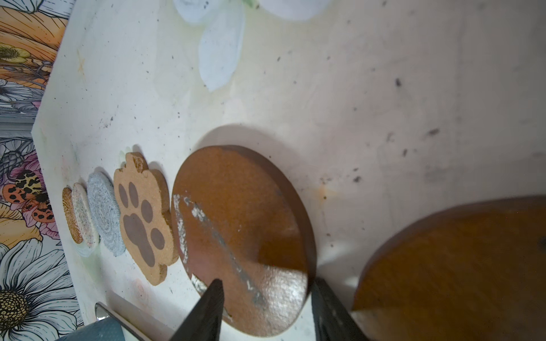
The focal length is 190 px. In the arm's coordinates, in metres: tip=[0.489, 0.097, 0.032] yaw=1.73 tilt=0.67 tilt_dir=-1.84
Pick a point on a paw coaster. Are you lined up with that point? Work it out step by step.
Paw coaster: pixel (141, 189)
Going straight down, the gripper lands at: (269, 285)
Offset right in the picture ≈ -0.147 m
Offset up in the picture ≈ 0.026 m
Picture right, in the arm's axes = (cos(yaw), sin(yaw)) = (cos(1.73), sin(1.73)) = (-0.159, 0.987)
Picture up, in the arm's axes = (-sin(yaw), cos(yaw)) = (-0.987, -0.159)
Move = offset right × picture right + offset up × picture up = -0.147 × (-0.159, 0.987) + 0.026 × (-0.987, -0.159) = (-0.002, -0.149) m
Goal = tip + move = (0.489, 0.097) + (-0.002, -0.149) = (0.487, -0.052) m
Distance to move = √((-0.002)² + (-0.149)²) = 0.149 m
Lined up (within 0.02 m)? 0.149 ≥ 0.02, so no
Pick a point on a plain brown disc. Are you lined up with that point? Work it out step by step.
Plain brown disc: pixel (454, 281)
Going straight down, the gripper lands at: (269, 285)
Offset right in the picture ≈ 0.065 m
Offset up in the picture ≈ 0.030 m
Picture right, in the arm's axes = (cos(yaw), sin(yaw)) = (cos(1.73), sin(1.73)) = (-0.159, 0.987)
Picture up, in the arm's axes = (-sin(yaw), cos(yaw)) = (-0.987, -0.159)
Move = offset right × picture right + offset up × picture up = 0.065 × (-0.159, 0.987) + 0.030 × (-0.987, -0.159) = (-0.040, 0.059) m
Goal = tip + move = (0.489, 0.097) + (-0.040, 0.059) = (0.449, 0.156) m
Distance to move = √((-0.040)² + 0.059²) = 0.071 m
Lined up (within 0.02 m)? 0.071 ≥ 0.02, so no
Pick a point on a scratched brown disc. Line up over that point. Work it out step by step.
Scratched brown disc: pixel (239, 214)
Going straight down, the gripper lands at: (269, 285)
Offset right in the picture ≈ -0.019 m
Offset up in the picture ≈ 0.031 m
Picture right, in the arm's axes = (cos(yaw), sin(yaw)) = (cos(1.73), sin(1.73)) = (-0.159, 0.987)
Picture up, in the arm's axes = (-sin(yaw), cos(yaw)) = (-0.987, -0.159)
Move = offset right × picture right + offset up × picture up = -0.019 × (-0.159, 0.987) + 0.031 × (-0.987, -0.159) = (-0.028, -0.024) m
Goal = tip + move = (0.489, 0.097) + (-0.028, -0.024) = (0.461, 0.073) m
Distance to move = √((-0.028)² + (-0.024)²) = 0.037 m
Lined up to begin with (within 0.02 m)? 0.037 ≥ 0.02, so no
